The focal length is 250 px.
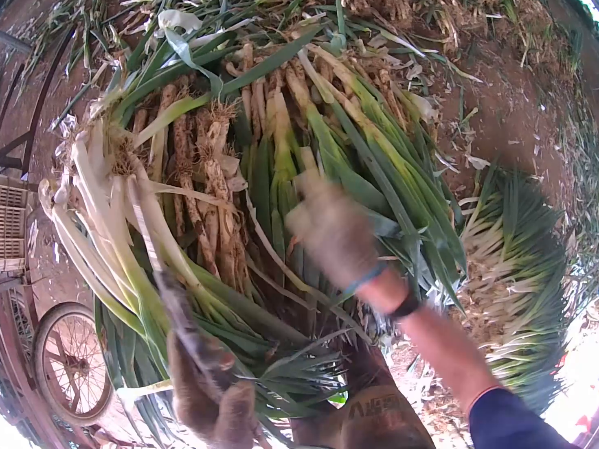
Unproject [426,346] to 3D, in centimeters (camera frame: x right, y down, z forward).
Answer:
(17.3, 16.5, 27.8)

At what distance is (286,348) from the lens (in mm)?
554

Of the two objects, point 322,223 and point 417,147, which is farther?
point 417,147

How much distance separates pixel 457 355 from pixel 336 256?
0.722 feet

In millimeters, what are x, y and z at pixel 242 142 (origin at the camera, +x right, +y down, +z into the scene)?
(-136, -196, 566)

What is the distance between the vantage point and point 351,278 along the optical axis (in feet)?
1.005

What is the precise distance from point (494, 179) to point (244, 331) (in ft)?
5.250

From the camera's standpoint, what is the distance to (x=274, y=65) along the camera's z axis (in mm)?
529

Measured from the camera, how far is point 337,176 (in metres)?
0.511

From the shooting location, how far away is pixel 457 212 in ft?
2.425

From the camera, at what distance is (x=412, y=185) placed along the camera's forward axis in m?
0.534

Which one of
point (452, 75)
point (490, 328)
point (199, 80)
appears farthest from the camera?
point (452, 75)

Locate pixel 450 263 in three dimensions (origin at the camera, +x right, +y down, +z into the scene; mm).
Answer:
(382, 96, 544)

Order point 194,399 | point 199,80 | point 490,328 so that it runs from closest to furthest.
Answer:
1. point 194,399
2. point 199,80
3. point 490,328

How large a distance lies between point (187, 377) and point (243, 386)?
63 millimetres

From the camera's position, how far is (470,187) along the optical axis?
1220 millimetres

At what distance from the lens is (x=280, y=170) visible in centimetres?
55.3

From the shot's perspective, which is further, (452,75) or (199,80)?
(452,75)

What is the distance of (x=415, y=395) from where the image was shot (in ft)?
4.408

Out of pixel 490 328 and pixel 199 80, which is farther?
pixel 490 328

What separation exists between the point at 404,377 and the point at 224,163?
5.452 ft

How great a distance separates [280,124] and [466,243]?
1233mm

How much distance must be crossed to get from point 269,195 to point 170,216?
22.4 cm
